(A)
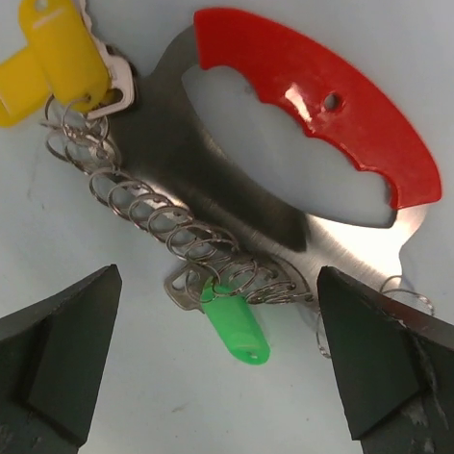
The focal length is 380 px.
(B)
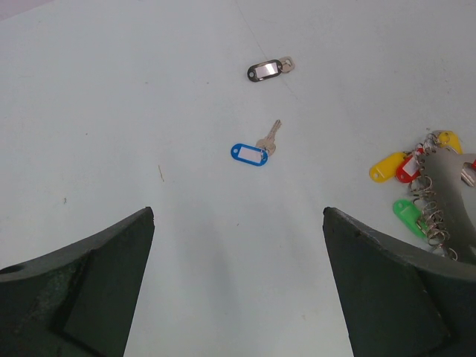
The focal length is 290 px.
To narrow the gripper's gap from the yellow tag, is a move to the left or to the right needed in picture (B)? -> Right.
